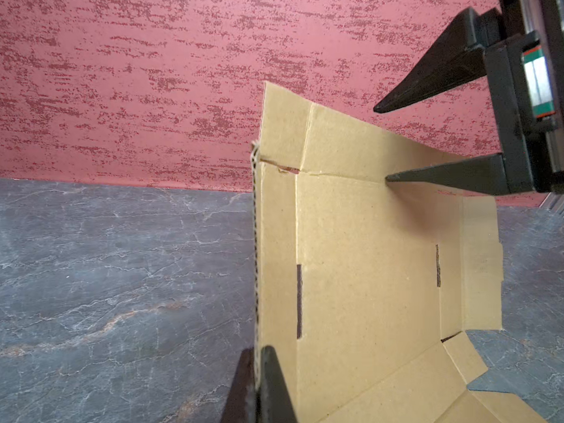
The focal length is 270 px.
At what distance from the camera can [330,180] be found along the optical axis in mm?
144

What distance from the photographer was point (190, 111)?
1.470 ft

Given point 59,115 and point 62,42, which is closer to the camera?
point 62,42

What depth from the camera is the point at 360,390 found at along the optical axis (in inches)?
5.97

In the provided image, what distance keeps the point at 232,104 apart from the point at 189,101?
7.3cm

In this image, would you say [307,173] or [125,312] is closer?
[307,173]

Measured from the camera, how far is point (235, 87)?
43.9 cm

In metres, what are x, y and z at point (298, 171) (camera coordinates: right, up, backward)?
(0.007, 0.018, -0.129)

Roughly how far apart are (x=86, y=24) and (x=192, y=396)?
0.48 metres

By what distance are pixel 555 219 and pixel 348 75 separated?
0.52 m

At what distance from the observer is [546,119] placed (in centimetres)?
13.3

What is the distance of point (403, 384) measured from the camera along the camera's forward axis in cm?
18.2

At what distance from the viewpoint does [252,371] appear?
8.1cm

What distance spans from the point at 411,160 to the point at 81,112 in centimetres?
50.4

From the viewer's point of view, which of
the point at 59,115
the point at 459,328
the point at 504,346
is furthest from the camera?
the point at 59,115

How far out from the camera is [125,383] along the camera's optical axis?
21.6 cm

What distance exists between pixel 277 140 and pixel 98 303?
27.7cm

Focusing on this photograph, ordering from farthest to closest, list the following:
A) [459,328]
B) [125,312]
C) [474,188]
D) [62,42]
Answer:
1. [62,42]
2. [125,312]
3. [459,328]
4. [474,188]

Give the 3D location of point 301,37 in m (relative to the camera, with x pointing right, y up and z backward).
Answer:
(0.028, 0.253, -0.418)

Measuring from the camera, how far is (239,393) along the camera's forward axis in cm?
7.2

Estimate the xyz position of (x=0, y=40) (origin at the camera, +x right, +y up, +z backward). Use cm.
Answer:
(-42.0, 23.9, -35.8)

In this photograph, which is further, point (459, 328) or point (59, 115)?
point (59, 115)

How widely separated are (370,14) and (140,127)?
1.343ft
